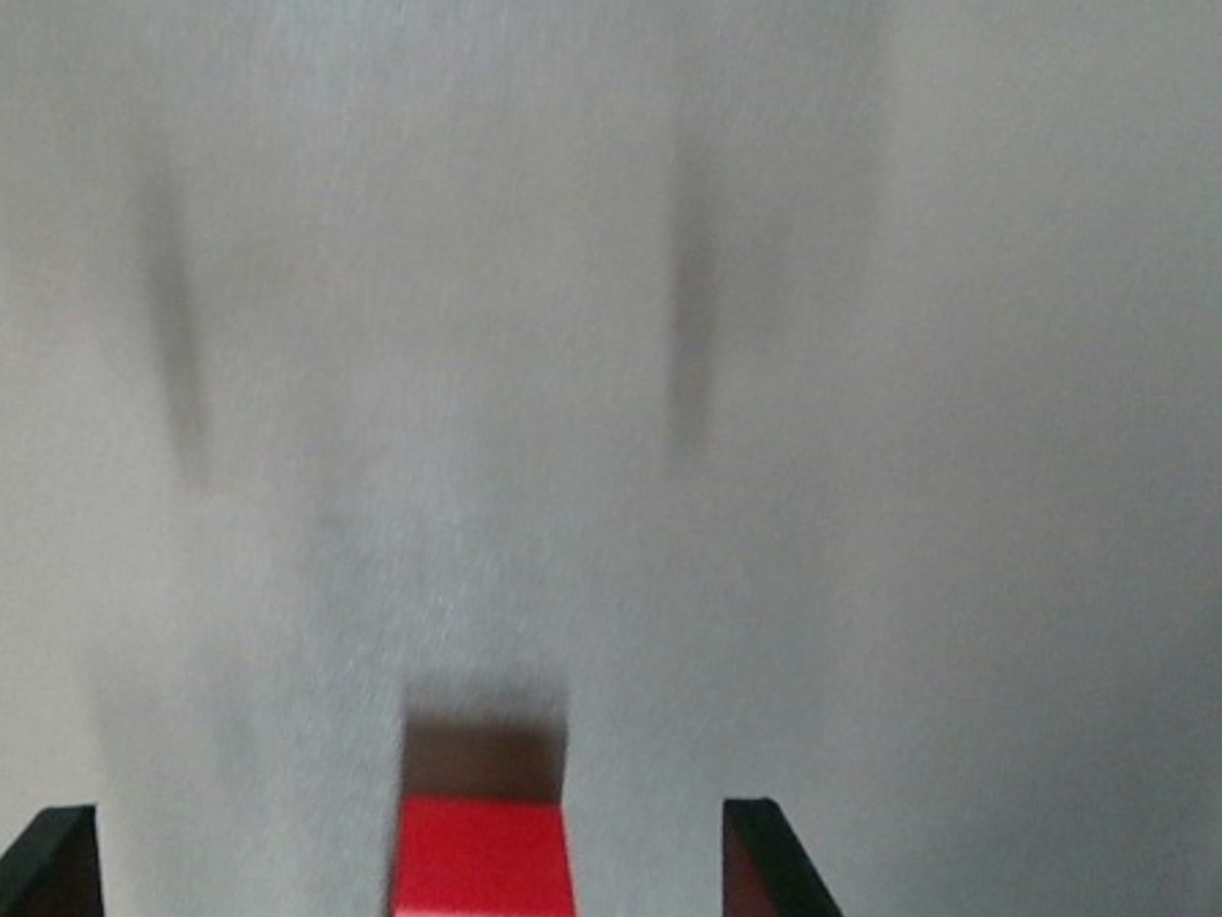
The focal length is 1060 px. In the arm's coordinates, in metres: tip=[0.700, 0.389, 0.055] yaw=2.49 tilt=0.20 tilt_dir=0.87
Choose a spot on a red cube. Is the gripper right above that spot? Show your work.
Red cube: pixel (484, 915)
Going straight down, the gripper lands at: (428, 638)
Offset right in the picture ~ 0.011 m
Offset up in the picture ~ -0.037 m
Picture right, in the arm's axes = (cos(yaw), sin(yaw)) = (cos(2.49), sin(2.49)) = (-0.795, 0.606)
Picture up, in the arm's axes = (-sin(yaw), cos(yaw)) = (-0.606, -0.795)
Move = offset right * picture right + offset up * picture up = 0.011 * (-0.795, 0.606) + (-0.037) * (-0.606, -0.795) = (0.014, 0.036) m
Goal = tip + move = (0.700, 0.389) + (0.014, 0.036) = (0.714, 0.425) m
Distance to move = sqrt(0.014**2 + 0.036**2) = 0.039 m
Lined up (within 0.02 m)? 0.039 >= 0.02, so no
